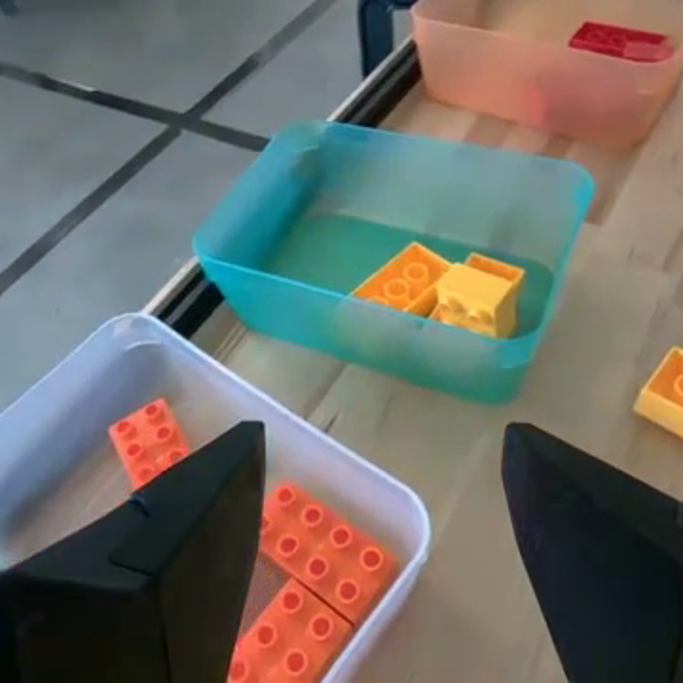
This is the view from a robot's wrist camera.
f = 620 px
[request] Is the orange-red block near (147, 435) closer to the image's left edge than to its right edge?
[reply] Yes.
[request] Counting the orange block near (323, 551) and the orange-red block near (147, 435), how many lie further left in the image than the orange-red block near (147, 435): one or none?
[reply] None.
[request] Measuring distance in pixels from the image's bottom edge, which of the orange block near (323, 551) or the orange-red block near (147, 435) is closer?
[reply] The orange block.
